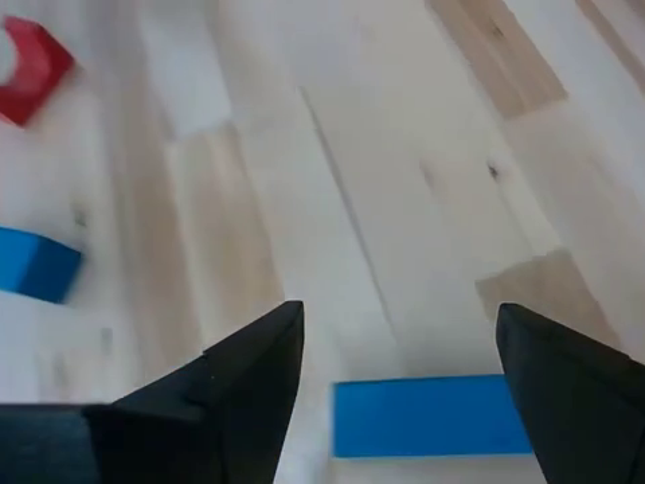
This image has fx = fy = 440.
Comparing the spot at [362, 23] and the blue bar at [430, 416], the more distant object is the spot at [362, 23].
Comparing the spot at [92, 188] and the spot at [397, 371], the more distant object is the spot at [92, 188].
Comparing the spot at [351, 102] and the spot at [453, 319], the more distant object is the spot at [351, 102].
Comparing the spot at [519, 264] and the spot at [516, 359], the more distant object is the spot at [519, 264].
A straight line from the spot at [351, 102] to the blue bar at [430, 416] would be 17.2cm long.
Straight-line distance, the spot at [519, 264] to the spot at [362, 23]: 17.8cm.
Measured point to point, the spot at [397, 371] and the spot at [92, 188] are 20.8cm apart.
